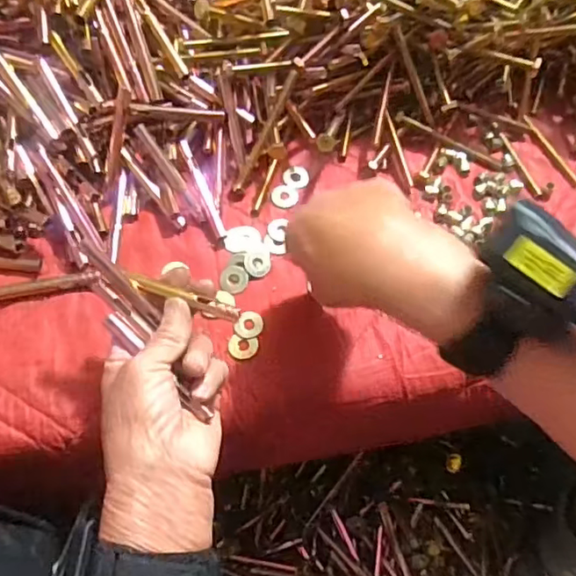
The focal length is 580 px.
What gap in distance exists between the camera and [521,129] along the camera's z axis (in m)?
0.52

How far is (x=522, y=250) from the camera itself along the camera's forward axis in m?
0.24

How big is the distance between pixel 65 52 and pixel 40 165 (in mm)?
88

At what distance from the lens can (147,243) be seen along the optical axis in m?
0.45

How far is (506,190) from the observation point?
493 millimetres

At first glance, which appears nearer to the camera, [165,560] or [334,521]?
[165,560]

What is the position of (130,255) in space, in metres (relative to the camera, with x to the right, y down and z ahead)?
(-0.122, -0.025, 0.447)

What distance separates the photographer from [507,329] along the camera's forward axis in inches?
10.37

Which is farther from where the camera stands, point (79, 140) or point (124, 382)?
point (79, 140)

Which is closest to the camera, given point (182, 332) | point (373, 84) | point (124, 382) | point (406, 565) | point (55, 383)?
point (124, 382)

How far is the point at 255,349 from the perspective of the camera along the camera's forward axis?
0.42m

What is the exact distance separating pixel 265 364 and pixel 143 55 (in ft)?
0.85

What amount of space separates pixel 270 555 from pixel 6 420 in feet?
1.13

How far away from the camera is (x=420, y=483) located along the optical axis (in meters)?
0.65

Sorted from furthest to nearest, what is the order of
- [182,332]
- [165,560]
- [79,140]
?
[79,140]
[182,332]
[165,560]

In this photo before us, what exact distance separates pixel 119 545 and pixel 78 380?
0.15 m

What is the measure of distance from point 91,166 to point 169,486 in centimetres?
26.4

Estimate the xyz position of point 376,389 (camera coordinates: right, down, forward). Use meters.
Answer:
(0.064, 0.073, 0.417)

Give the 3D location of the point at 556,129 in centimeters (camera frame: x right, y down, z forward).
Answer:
(24.7, -14.6, 53.2)

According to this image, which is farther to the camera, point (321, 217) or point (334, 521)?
point (334, 521)

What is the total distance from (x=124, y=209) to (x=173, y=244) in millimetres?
48

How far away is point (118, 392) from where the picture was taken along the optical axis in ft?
1.04

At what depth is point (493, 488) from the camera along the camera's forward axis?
0.72m
